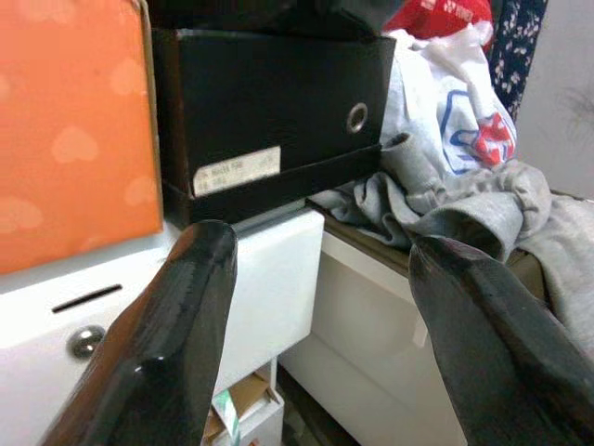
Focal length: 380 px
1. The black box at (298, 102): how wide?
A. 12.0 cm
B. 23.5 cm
A.
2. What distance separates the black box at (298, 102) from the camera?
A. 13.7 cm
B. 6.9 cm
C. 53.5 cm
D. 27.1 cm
D.
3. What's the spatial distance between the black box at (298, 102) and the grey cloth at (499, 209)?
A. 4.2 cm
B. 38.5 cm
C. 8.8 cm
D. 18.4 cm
D.
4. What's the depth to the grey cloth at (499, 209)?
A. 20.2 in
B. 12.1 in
B.
